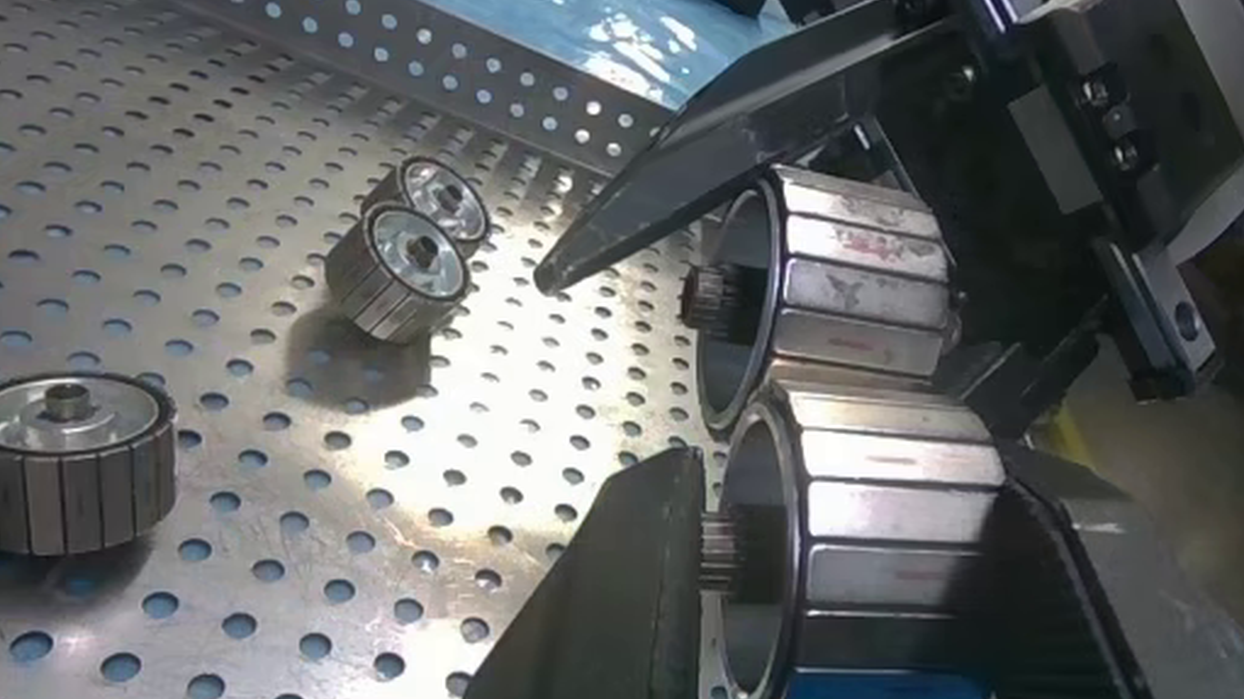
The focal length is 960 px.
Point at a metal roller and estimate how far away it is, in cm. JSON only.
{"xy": [64, 451], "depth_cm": 16.1}
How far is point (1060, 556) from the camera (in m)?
0.073
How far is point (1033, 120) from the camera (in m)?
0.140
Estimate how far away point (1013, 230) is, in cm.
14.9
